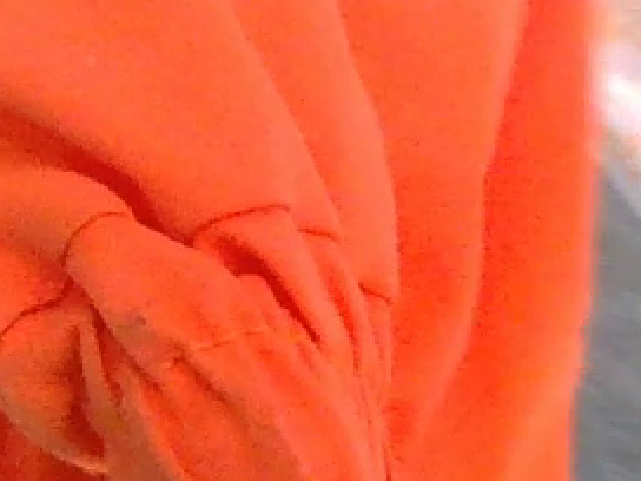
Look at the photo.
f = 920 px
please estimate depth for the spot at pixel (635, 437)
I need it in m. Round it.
0.43

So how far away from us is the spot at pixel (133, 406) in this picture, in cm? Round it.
8

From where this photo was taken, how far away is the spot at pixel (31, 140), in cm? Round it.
9

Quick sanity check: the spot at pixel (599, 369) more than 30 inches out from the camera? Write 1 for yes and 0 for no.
0

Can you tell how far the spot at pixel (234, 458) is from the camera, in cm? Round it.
7

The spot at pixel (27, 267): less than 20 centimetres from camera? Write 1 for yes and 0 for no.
1

